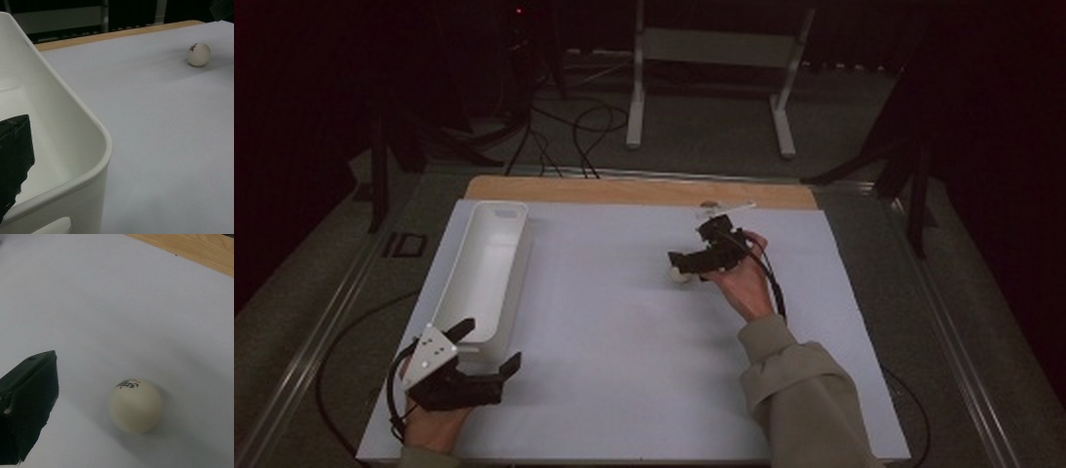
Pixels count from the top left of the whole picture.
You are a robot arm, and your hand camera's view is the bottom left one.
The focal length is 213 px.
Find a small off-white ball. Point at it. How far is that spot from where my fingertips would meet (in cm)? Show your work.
Where the fingertips would meet: at (143, 363), depth ≈ 11.2 cm
Small off-white ball: at (136, 405), depth ≈ 14.5 cm
Ahead = object depth − fingertip depth = 14.5 − 11.2 = 3.3 cm
Right of the fingertips ≈ -0.2 cm
Down from the fingertips ≈ 3.1 cm
Total distance = √(ahead² + right² + down²) = √(3.3² + (-0.2)² + 3.1²) = 4.5 cm
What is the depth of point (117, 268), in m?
0.262
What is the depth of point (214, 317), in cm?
21.9
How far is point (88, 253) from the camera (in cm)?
27.8
